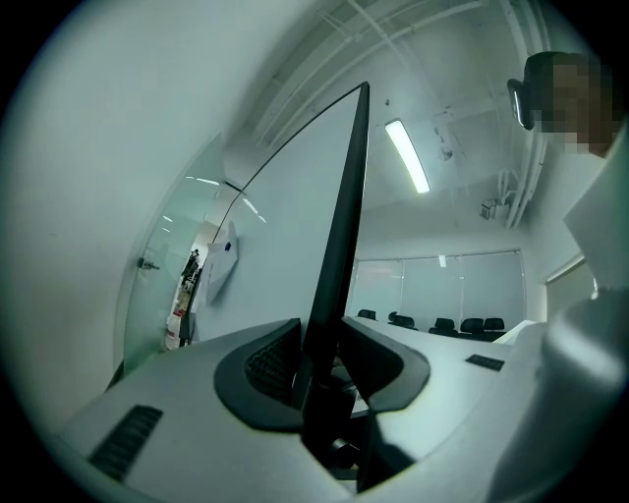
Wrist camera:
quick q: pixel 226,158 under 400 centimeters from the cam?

Yes

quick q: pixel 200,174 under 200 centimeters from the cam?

Yes

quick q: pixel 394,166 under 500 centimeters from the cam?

Yes

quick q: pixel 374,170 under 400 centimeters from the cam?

Yes

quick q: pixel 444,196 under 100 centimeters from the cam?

No

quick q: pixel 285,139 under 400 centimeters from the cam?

Yes

